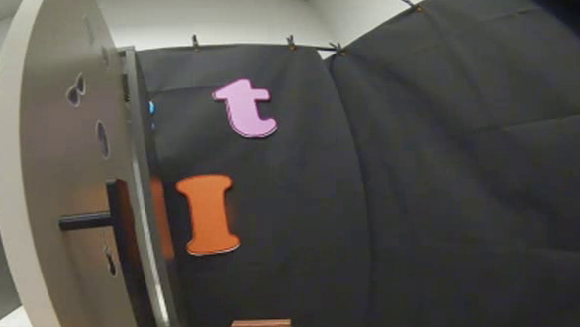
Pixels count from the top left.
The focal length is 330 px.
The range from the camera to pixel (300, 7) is 200.4 cm.
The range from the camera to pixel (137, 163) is 45.6 cm.
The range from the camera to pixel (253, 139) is 110.9 cm.
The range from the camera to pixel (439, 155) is 100.0 cm.
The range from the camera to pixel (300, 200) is 111.3 cm.
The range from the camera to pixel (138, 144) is 46.0 cm.
